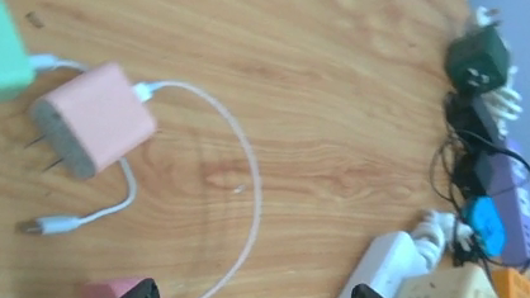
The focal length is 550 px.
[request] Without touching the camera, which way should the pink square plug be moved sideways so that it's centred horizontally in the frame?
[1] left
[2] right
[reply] 2
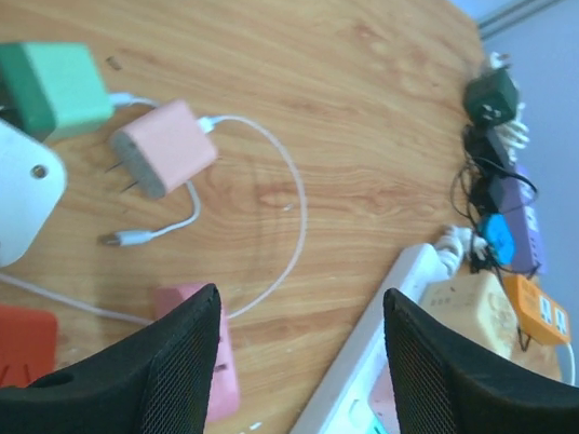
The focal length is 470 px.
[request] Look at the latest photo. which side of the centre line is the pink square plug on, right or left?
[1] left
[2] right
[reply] 1
